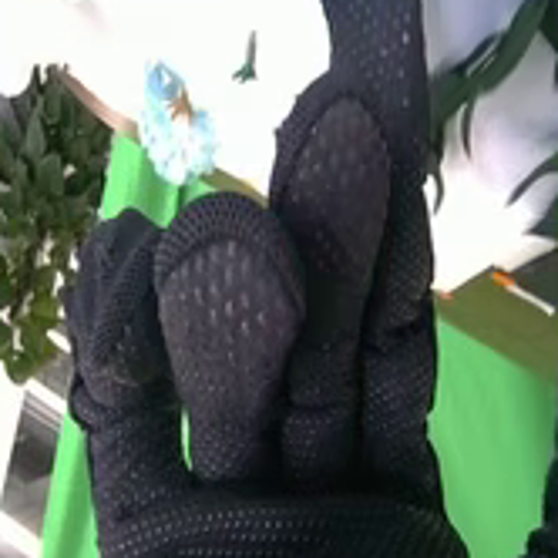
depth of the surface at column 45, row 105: 2496 mm
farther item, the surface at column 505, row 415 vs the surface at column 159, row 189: the surface at column 159, row 189
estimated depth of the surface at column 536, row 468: 1076 mm
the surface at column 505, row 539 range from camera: 1079 mm
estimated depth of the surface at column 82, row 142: 2588 mm
